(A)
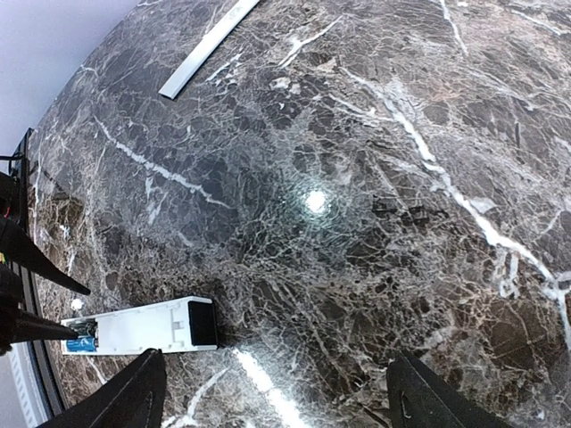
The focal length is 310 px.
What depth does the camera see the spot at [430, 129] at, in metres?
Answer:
0.152 meters
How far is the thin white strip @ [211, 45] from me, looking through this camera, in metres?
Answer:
0.264 meters
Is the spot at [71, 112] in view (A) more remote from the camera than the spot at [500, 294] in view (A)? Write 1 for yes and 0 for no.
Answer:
1
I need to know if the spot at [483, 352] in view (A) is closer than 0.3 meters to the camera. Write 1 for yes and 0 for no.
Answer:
1
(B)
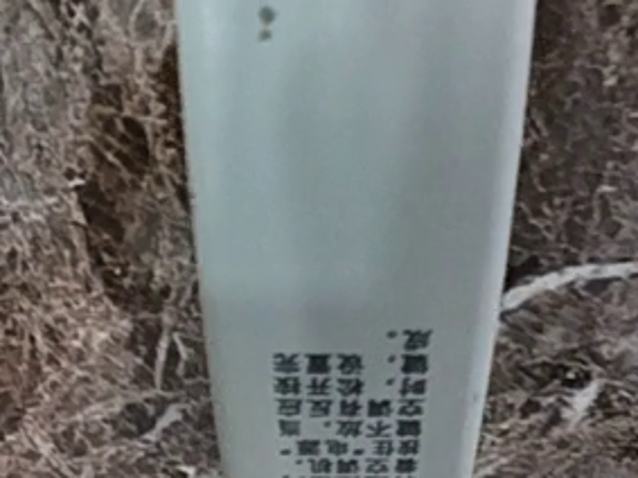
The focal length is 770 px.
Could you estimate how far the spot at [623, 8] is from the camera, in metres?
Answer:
0.135 meters
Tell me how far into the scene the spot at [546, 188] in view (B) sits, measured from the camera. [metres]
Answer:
0.149 meters
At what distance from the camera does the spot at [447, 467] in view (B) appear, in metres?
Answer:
0.082 meters
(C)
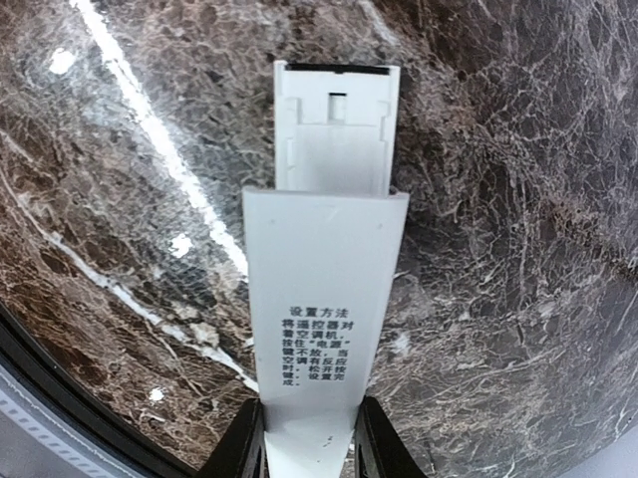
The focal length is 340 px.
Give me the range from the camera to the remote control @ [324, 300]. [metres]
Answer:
0.066 meters
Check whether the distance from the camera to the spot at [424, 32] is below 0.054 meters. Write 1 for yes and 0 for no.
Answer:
0
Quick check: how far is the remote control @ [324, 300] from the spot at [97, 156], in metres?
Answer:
0.090 meters
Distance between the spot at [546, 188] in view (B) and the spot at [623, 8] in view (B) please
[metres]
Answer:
0.039 meters
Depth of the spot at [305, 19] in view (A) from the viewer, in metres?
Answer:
0.226 meters
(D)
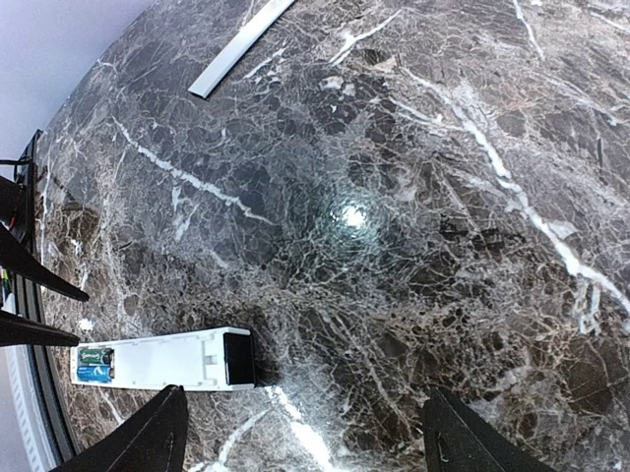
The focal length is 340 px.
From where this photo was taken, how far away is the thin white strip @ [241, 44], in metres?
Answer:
0.253 meters
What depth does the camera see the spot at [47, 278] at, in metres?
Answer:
0.130 meters
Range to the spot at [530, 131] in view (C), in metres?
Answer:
0.101 meters
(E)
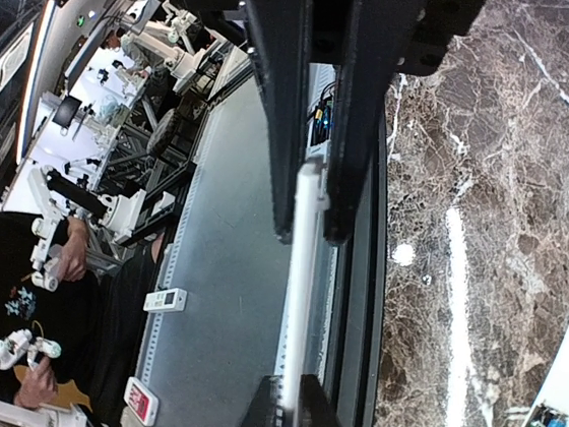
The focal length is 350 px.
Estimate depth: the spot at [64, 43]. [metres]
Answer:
4.795 meters
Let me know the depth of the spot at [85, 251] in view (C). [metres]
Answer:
0.114 meters
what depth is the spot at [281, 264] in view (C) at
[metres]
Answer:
0.062 meters
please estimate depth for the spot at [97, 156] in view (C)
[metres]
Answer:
0.098 meters
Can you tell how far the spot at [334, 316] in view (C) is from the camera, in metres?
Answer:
0.069 meters
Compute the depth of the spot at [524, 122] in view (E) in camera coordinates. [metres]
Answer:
0.247 meters
